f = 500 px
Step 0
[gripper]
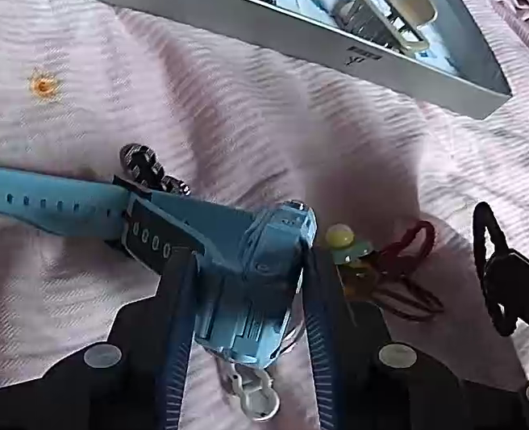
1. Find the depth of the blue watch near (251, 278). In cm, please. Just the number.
12.3
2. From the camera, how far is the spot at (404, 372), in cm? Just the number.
7.9
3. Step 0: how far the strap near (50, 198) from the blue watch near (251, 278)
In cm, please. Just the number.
7.1
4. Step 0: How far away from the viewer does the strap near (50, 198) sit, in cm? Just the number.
14.6
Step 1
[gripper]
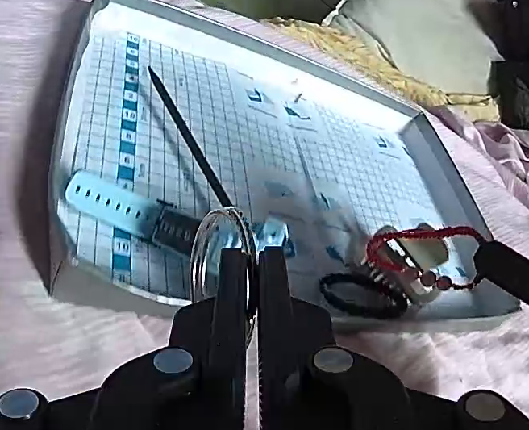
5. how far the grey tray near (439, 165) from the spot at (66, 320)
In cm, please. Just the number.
37.8
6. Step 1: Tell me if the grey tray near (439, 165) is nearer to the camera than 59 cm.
yes
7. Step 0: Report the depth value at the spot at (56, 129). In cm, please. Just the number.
17.1
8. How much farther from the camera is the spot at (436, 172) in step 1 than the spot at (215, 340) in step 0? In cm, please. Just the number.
34.1
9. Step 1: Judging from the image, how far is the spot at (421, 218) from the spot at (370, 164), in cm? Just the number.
6.7
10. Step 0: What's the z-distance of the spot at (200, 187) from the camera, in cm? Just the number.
20.2
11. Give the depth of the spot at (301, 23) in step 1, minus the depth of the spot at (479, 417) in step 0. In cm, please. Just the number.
64.3
